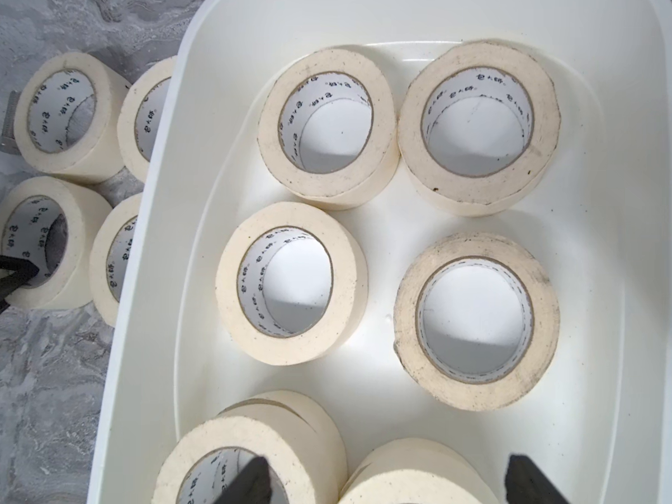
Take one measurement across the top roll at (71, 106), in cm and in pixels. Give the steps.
Physical size ≈ 12.1 cm
Opposite edges: (65, 178), (76, 52)
Size in the image = √((76 - 65)² + (178 - 52)²) = 126 px
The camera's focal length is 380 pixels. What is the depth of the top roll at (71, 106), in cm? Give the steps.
Distance from the camera = focal length × physical size / size in the image = 380 × 12.1 / 126 = 36.5 cm
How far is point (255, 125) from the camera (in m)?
0.349
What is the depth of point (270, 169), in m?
0.309
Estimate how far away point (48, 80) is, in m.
0.388
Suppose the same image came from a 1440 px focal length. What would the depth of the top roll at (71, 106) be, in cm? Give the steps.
Distance from the camera = focal length × physical size / size in the image = 1440 × 12.1 / 126 = 138.3 cm
